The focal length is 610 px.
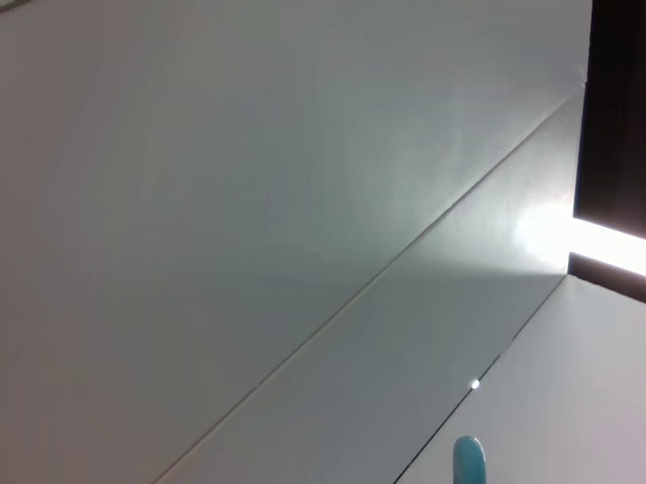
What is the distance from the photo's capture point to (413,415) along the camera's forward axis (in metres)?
0.95

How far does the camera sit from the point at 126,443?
0.53 metres

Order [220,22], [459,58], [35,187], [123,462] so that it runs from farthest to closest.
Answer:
1. [459,58]
2. [123,462]
3. [220,22]
4. [35,187]

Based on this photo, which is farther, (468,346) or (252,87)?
(468,346)

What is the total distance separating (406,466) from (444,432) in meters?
0.09

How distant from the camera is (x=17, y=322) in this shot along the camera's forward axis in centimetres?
41.5

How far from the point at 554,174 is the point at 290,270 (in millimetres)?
659

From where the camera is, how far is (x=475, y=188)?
0.87 meters

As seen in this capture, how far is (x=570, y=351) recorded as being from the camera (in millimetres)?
1142

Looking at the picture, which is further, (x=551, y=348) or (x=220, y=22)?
(x=551, y=348)

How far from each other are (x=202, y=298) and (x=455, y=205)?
0.43m

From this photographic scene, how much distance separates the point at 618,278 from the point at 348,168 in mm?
2953

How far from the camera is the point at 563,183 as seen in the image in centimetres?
112.5

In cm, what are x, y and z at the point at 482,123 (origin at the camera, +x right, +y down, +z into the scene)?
(22.1, -16.0, 81.6)

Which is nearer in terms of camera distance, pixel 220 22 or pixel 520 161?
pixel 220 22

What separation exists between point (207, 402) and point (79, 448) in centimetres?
12.6

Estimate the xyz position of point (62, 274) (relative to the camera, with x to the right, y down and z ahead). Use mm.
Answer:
(-175, 21, 427)

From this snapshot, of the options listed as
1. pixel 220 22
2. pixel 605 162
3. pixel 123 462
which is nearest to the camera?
pixel 220 22

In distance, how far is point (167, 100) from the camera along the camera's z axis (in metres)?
0.44

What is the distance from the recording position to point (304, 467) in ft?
2.46

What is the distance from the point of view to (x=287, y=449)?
71.0 centimetres

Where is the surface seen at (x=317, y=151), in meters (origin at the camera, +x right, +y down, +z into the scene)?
(0.001, -0.088, 0.581)

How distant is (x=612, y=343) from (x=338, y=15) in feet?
2.91
